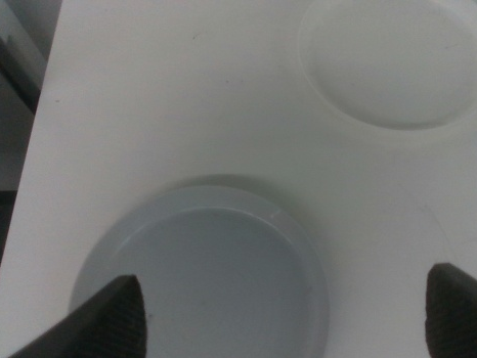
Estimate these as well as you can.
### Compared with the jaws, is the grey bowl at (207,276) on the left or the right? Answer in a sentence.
With respect to the fingers, the grey bowl at (207,276) is located on the left.

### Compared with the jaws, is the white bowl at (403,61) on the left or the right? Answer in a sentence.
With respect to the fingers, the white bowl at (403,61) is located on the right.

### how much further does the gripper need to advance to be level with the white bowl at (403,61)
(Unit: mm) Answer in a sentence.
Ignoring sideways offset, the white bowl at (403,61) is ahead of the fingertips along the gripper's pointing direction by 356 mm.

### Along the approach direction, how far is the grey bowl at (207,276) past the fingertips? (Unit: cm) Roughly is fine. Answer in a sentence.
The remaining forward travel before the fingers are even with the grey bowl at (207,276) is 20 cm.

